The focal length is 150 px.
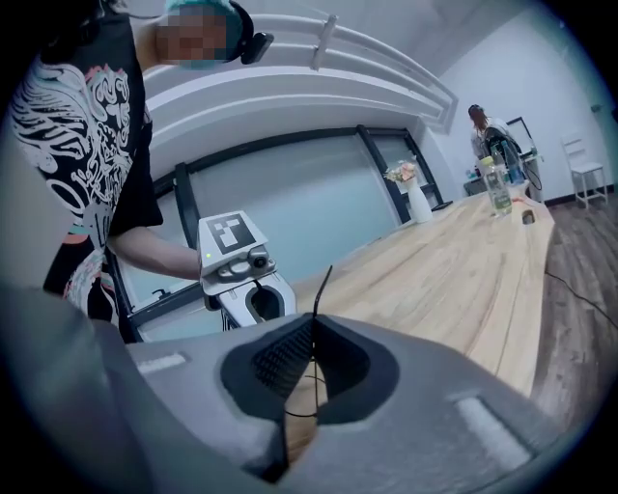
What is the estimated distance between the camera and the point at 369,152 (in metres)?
1.342

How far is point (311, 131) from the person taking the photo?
1157mm

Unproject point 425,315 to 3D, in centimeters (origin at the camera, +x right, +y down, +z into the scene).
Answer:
(15.5, 10.0, 15.7)

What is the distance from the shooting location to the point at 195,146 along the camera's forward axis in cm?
73.7

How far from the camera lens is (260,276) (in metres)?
0.193

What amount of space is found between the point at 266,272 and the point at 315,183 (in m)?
1.124

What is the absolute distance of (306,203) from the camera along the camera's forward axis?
114.4 cm

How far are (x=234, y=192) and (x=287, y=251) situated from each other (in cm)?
60.6

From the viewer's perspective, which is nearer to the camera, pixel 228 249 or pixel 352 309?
pixel 228 249

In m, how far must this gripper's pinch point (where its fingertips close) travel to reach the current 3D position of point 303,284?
0.516

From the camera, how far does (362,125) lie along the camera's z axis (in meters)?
1.279

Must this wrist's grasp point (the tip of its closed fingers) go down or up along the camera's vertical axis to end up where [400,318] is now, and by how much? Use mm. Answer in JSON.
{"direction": "down", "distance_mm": 58}

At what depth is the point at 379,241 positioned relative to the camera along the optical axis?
748mm

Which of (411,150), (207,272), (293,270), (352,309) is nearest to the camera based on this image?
(207,272)

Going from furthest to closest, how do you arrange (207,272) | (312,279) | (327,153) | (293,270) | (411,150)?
(411,150), (327,153), (293,270), (312,279), (207,272)

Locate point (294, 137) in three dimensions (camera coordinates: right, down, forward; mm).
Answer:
(-147, -922, 1105)

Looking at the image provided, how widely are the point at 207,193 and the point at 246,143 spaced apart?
1.665ft

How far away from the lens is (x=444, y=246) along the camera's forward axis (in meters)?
0.305

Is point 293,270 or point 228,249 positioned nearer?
point 228,249

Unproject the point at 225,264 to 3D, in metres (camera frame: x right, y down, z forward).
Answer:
(-0.109, 0.027, 0.167)

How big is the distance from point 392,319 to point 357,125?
5.882 ft

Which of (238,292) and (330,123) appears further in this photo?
(330,123)

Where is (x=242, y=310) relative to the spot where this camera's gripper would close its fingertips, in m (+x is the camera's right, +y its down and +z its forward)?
(-0.072, 0.024, 0.044)

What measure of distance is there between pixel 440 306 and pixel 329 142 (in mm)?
1554

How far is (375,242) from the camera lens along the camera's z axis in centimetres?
77.1

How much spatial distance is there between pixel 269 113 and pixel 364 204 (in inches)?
42.40

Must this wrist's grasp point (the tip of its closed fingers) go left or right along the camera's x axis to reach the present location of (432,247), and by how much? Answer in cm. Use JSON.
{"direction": "right", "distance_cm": 34.8}
